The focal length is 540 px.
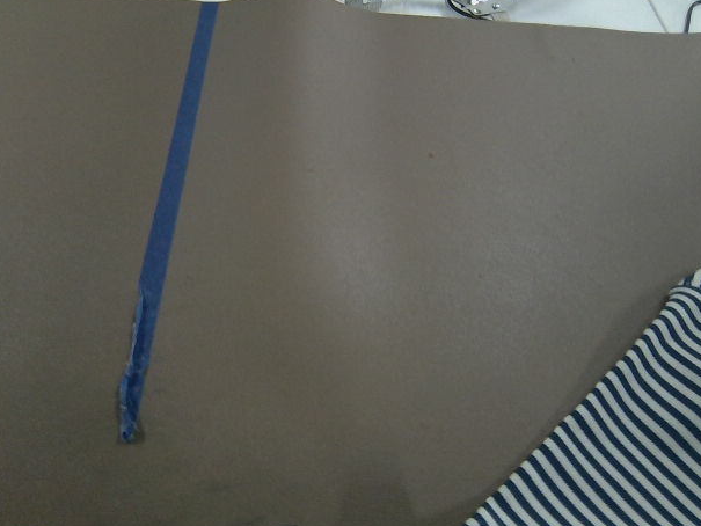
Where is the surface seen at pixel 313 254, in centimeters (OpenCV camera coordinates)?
(-1.6, -0.4, 23.1)

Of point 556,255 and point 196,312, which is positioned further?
point 556,255

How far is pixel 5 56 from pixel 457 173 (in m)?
0.242

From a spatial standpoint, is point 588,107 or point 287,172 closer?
point 287,172

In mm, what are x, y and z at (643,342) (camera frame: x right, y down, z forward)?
(117, 32, 216)

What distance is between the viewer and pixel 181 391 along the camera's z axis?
194mm

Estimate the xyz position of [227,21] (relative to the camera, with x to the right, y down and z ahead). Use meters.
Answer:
(-0.070, -0.139, 0.309)

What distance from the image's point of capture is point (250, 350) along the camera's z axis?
205 mm

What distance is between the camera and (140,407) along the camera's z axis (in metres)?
0.190

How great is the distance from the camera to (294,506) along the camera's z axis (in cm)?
17.7

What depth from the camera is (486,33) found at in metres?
0.326

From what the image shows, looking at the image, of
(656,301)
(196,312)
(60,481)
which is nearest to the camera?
(60,481)

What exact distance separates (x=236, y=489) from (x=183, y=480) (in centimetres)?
1.8

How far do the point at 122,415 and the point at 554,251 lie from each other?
7.46 inches

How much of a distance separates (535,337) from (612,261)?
5.8 centimetres

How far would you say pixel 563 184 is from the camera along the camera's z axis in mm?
266

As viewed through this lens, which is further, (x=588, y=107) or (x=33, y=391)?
(x=588, y=107)

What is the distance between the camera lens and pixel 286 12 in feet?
1.024

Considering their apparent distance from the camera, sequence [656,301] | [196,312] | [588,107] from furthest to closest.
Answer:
[588,107], [656,301], [196,312]

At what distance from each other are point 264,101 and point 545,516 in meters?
0.223

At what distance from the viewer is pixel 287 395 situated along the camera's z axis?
197 mm

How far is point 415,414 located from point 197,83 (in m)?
0.199

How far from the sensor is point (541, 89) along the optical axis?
0.993 ft
